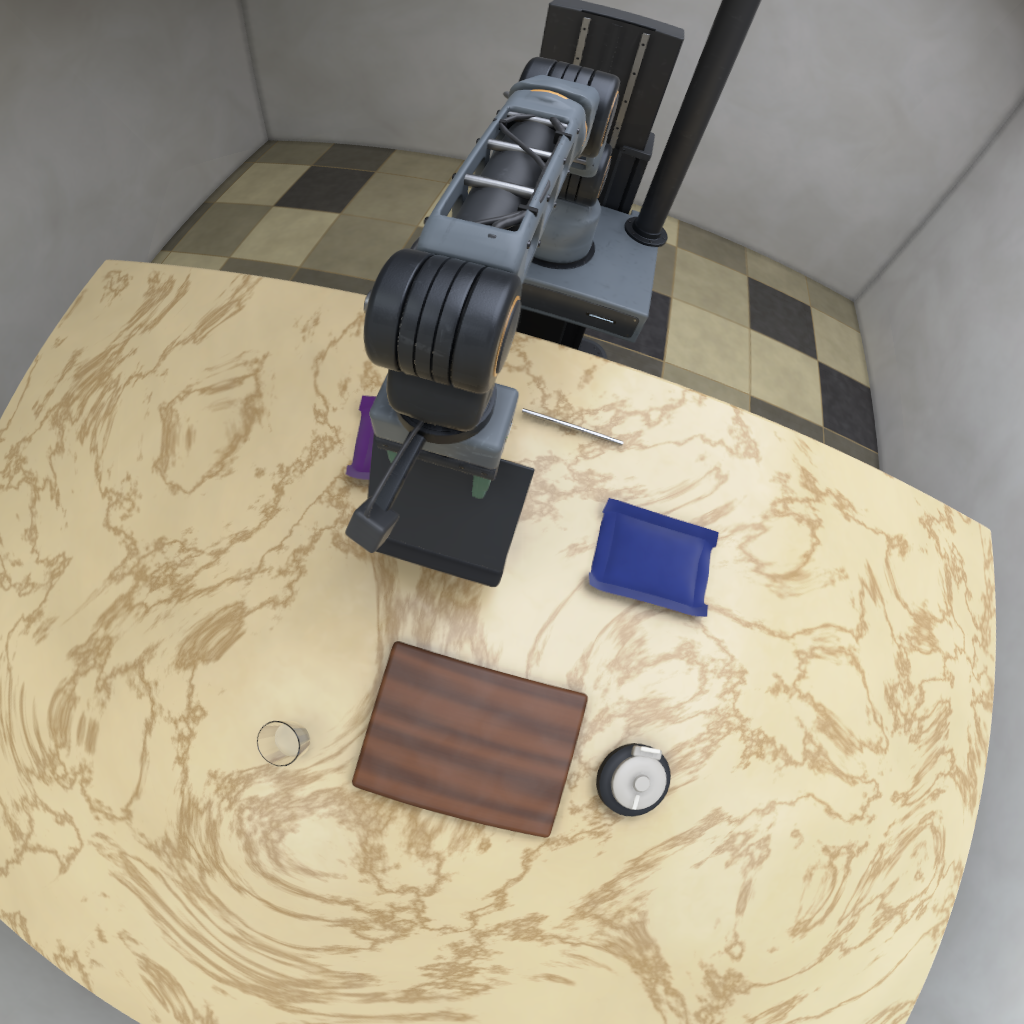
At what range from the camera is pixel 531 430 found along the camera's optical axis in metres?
0.74

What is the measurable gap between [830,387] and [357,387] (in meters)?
2.07

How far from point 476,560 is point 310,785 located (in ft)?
1.21

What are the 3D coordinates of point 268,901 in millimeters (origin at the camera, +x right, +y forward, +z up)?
(-324, 472, -519)

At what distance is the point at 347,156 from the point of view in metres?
2.08

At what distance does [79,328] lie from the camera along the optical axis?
0.72m

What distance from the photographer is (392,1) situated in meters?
1.32

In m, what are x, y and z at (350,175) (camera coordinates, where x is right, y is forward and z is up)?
(-0.802, 2.020, 1.670)

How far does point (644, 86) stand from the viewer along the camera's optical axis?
0.62 m

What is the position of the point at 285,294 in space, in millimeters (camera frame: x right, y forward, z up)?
(-407, 783, 391)

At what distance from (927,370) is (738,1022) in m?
2.26

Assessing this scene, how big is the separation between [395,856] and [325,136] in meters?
3.07

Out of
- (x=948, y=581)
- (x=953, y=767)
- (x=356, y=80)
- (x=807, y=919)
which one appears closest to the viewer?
(x=807, y=919)

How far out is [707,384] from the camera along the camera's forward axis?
5.890 feet

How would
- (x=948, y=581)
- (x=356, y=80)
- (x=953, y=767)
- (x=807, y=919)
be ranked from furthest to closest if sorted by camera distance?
(x=356, y=80)
(x=948, y=581)
(x=953, y=767)
(x=807, y=919)

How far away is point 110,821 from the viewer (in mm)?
464

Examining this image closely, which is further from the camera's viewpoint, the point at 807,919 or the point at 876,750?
the point at 876,750

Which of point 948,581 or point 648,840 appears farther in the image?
point 948,581

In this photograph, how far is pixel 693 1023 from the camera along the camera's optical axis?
45.0 cm

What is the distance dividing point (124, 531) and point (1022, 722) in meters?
2.08

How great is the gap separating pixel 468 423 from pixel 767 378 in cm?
196.2

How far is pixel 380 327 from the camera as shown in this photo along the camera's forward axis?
0.23 m
